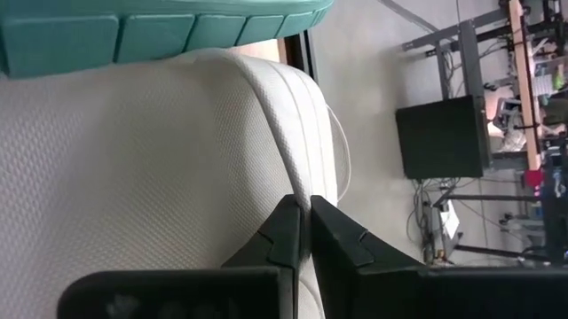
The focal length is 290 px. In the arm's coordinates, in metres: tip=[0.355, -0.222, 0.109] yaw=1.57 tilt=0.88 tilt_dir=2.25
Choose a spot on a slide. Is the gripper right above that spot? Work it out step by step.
Slide: at (152, 168)
Where the gripper would land: (261, 205)
Offset right in the picture ≈ -0.042 m
Offset up in the picture ≈ 0.015 m
Picture right, in the arm's axes = (cos(yaw), sin(yaw)) = (cos(1.57), sin(1.57)) = (0.001, 1.000)
Picture up, in the arm's axes = (-sin(yaw), cos(yaw)) = (-1.000, 0.001)
Move = offset right * picture right + offset up * picture up = -0.042 * (0.001, 1.000) + 0.015 * (-1.000, 0.001) = (-0.015, -0.042) m
Target = tip + move = (0.355, -0.222) + (-0.015, -0.042) = (0.340, -0.264) m
Distance to move = sqrt((-0.015)^2 + (-0.042)^2) = 0.045 m
Lined up (within 0.02 m)? 0.045 >= 0.02, so no
